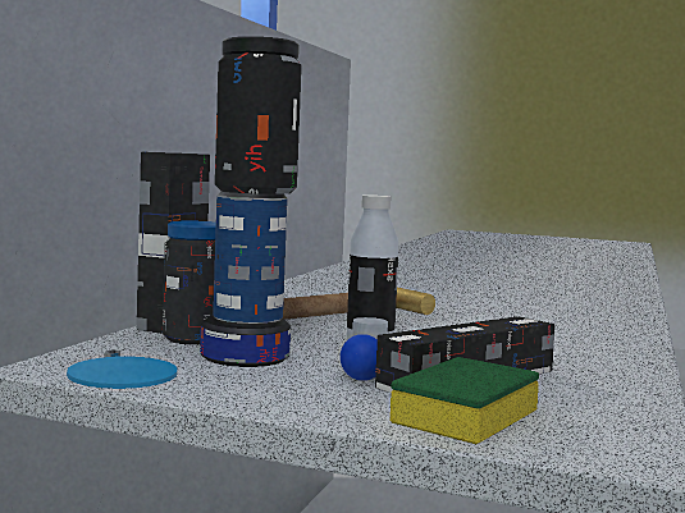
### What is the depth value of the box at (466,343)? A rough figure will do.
It's roughly 72 centimeters from the lens.

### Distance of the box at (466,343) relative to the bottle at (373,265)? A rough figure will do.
Around 17 centimeters, point to point.

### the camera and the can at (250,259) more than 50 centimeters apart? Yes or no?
yes

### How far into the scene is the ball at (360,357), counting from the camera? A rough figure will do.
The depth is 72 centimeters.

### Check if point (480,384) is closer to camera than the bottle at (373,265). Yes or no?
yes

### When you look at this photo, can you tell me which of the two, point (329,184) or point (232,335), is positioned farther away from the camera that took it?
Point (329,184) sits farther back.

